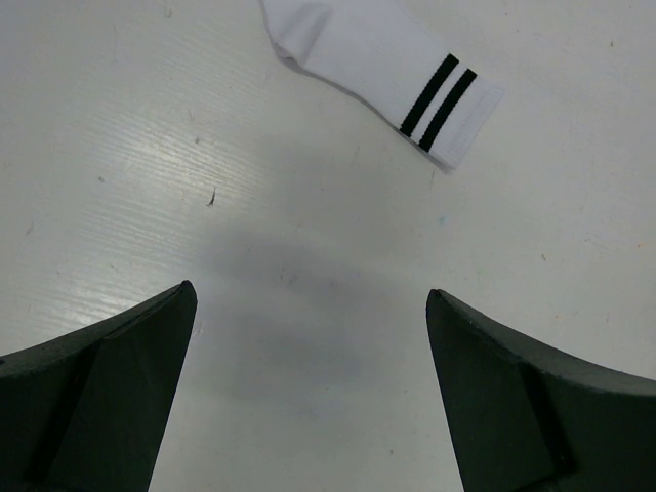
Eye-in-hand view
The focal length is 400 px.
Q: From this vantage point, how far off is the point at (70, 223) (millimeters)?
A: 253
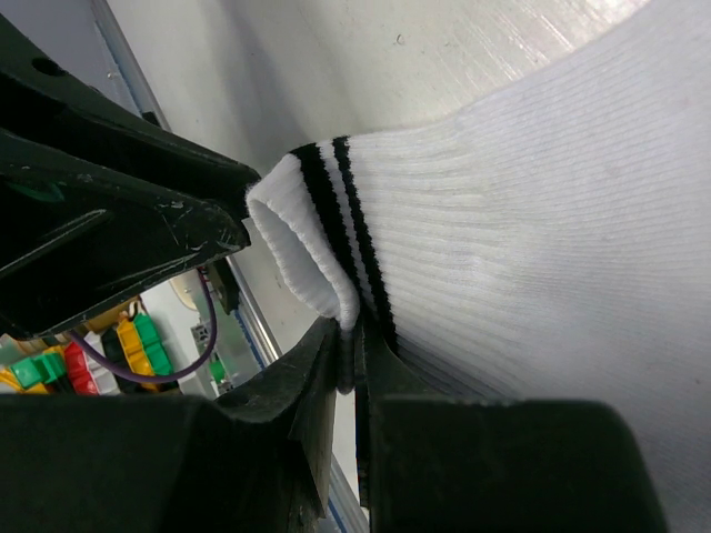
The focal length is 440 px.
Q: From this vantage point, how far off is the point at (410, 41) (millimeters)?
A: 85
